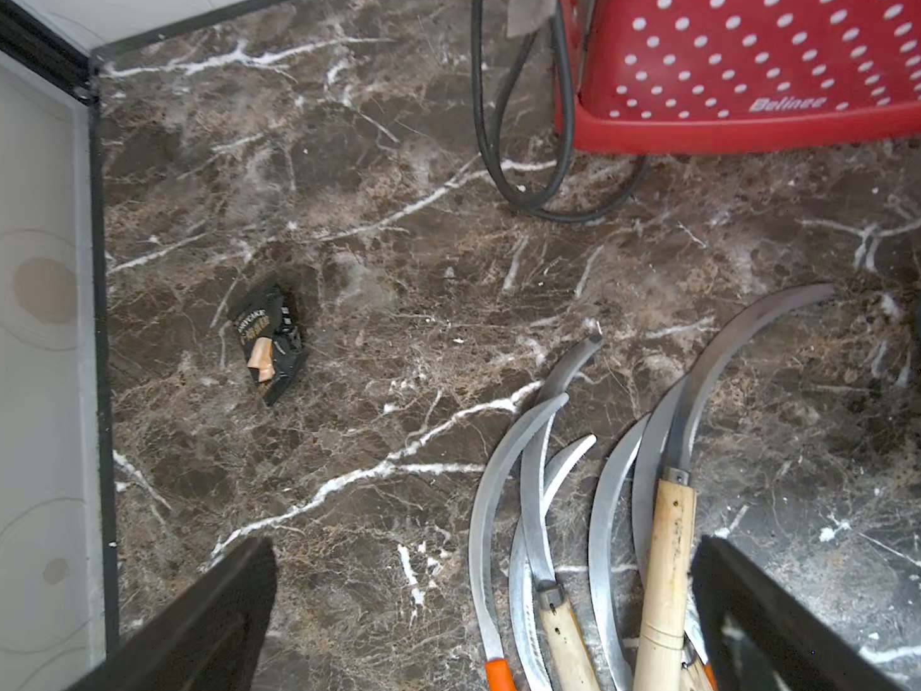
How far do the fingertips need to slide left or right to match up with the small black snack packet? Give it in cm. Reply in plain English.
Probably 16.7 centimetres to the left.
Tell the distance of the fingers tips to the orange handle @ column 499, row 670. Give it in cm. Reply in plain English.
About 24.1 centimetres from the orange handle @ column 499, row 670.
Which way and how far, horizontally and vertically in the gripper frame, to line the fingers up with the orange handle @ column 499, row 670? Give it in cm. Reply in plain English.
You'd move 1.0 centimetres to the right and 22.5 centimetres down.
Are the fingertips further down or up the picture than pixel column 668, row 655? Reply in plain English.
The fingertips are further up in the picture.
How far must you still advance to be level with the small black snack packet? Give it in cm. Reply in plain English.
22.1 centimetres or so.
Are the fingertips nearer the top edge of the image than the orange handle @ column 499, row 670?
Yes.
